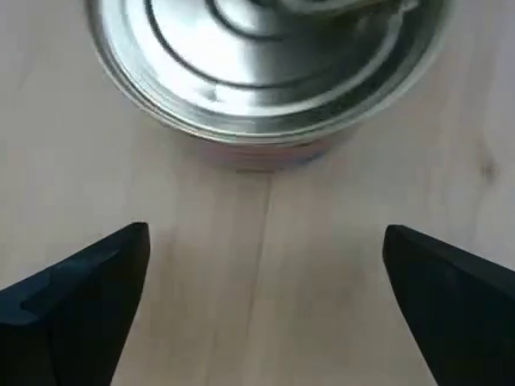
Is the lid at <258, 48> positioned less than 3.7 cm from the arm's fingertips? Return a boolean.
False
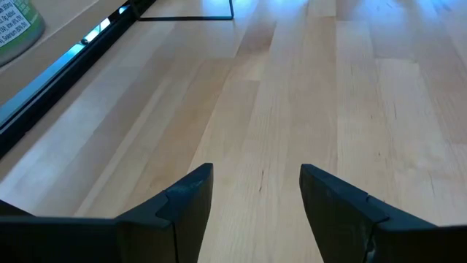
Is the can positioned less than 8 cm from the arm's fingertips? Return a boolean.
False
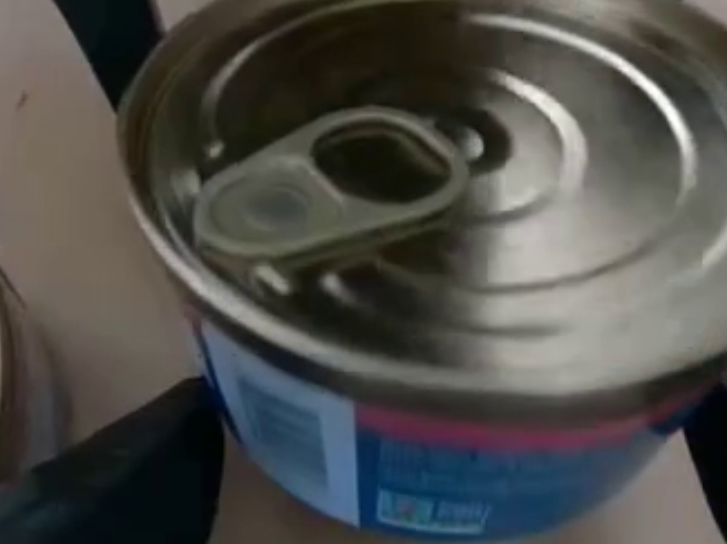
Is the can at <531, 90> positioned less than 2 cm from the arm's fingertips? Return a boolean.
False
